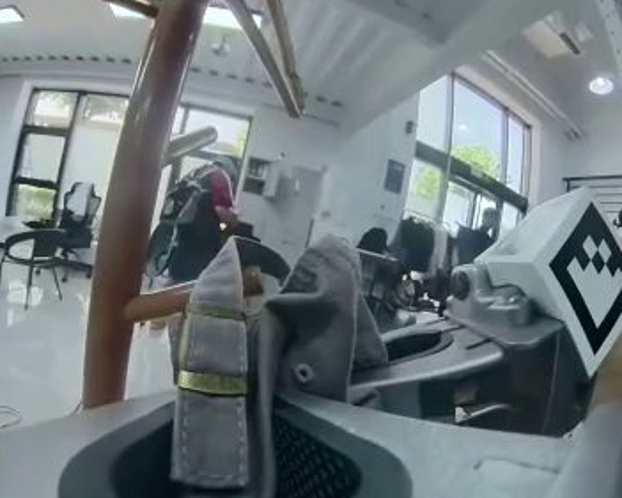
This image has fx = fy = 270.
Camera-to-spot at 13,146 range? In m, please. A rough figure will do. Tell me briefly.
Depth: 2.09m.
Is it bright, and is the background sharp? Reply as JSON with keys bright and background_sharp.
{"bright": true, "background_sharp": false}
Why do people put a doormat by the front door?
People use a doormat to wipe dirt and water off their shoes before going inside.
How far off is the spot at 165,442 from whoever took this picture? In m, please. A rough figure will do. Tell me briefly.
Maybe 0.06m.
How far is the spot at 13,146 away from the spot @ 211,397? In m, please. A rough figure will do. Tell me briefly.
It comes to 4.71m.
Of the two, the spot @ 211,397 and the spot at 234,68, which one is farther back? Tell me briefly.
The spot at 234,68 is the farther one.
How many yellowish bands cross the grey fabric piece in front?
There are two yellowish bands across it.
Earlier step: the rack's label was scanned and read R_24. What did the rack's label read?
The rack's label read R_24.
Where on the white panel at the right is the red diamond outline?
The diamond outline on the white panel is black, not red.
